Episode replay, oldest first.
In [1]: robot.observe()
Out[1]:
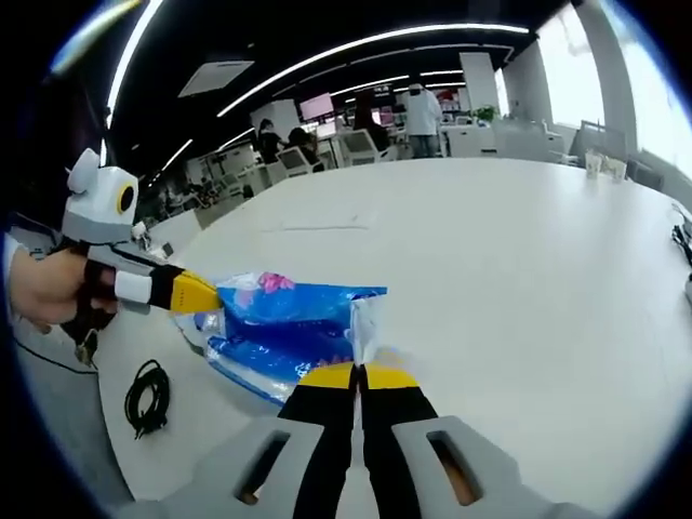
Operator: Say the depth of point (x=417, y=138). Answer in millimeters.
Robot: 2288 mm
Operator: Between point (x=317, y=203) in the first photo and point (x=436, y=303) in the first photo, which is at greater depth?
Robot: point (x=317, y=203) in the first photo
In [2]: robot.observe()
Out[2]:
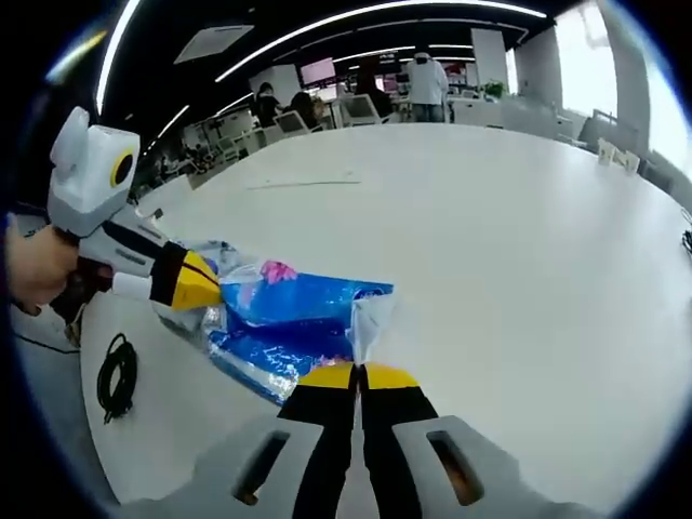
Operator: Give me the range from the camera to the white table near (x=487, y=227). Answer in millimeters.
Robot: 209 mm
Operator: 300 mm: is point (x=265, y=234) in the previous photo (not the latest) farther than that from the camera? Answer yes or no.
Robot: yes
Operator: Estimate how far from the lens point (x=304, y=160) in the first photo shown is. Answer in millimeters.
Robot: 2625 mm
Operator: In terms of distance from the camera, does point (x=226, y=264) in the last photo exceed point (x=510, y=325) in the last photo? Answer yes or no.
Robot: yes
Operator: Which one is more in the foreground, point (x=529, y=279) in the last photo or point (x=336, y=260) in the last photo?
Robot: point (x=529, y=279) in the last photo
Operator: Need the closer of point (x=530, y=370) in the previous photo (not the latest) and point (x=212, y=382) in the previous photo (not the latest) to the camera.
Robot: point (x=530, y=370) in the previous photo (not the latest)
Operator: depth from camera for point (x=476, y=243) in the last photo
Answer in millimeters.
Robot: 196 mm
